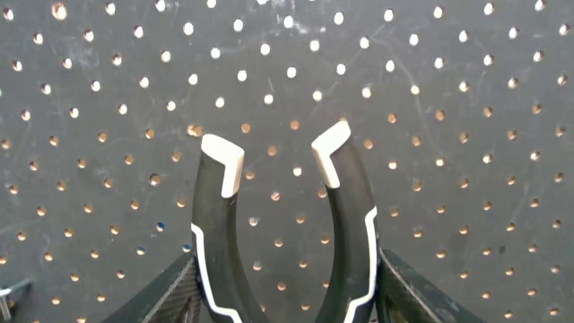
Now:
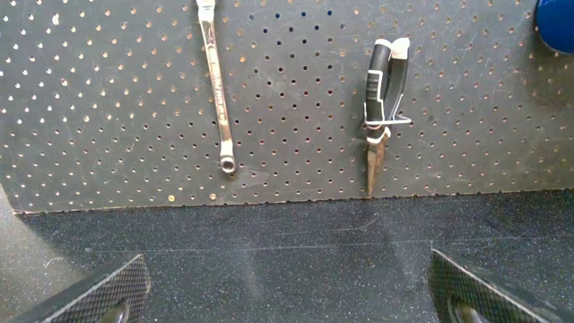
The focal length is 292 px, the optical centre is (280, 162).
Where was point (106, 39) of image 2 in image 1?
out of view
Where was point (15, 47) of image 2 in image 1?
out of view
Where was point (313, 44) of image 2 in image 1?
out of view
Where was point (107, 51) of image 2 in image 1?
out of view
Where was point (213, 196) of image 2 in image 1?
out of view
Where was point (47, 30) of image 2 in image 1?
out of view
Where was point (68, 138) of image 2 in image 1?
out of view
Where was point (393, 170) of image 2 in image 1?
out of view
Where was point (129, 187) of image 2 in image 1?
out of view
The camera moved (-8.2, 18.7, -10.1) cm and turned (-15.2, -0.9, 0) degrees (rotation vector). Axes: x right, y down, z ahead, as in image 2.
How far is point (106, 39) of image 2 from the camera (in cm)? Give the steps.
Match in image 1: out of view, so can't triangulate
Depth by eye ≈ 29.5 cm
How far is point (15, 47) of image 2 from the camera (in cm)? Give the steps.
Match in image 1: out of view, so can't triangulate
Depth by eye ≈ 29.8 cm
